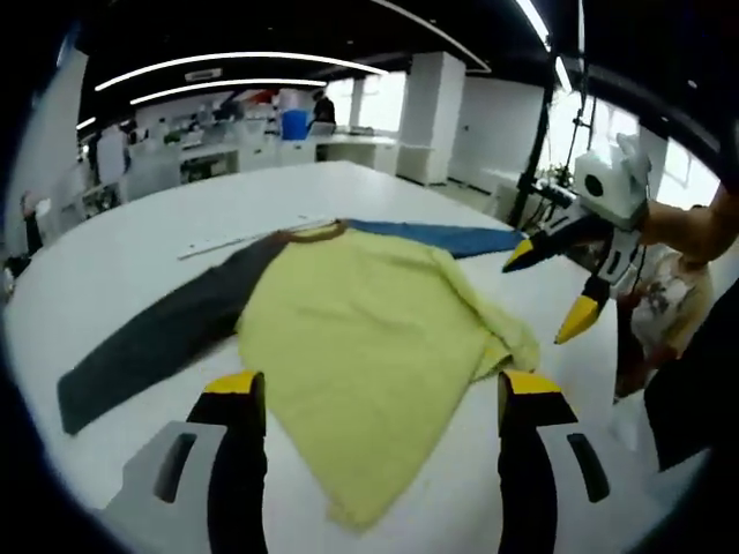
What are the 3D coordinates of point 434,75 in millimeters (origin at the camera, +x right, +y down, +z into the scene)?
(947, -3375, 3147)

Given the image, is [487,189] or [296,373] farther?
[487,189]

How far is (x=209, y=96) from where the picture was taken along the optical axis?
3606mm

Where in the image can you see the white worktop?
(126, 266)

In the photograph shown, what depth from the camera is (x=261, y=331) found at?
0.217 metres

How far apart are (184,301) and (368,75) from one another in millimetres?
6465

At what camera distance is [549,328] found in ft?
0.900

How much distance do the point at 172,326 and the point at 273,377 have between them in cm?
14.1

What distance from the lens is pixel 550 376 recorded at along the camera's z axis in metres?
0.208

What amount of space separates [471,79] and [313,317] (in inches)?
218.67

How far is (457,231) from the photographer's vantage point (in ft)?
1.649

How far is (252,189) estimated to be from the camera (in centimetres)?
60.5

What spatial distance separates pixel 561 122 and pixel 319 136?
4.069m

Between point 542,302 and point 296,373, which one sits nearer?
point 296,373

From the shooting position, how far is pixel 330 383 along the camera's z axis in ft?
0.617

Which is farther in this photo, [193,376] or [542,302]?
[542,302]

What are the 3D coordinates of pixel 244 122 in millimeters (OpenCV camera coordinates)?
(-1193, -1311, 1625)

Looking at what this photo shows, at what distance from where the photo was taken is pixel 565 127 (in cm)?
277.3
